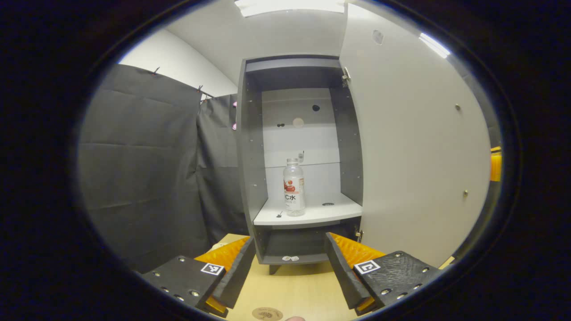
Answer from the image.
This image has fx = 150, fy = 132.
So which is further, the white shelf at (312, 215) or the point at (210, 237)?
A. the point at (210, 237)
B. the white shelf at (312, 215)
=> A. the point at (210, 237)
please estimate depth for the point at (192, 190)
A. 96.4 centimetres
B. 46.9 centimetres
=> A. 96.4 centimetres
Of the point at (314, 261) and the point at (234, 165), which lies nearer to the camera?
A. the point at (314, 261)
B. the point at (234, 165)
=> A. the point at (314, 261)
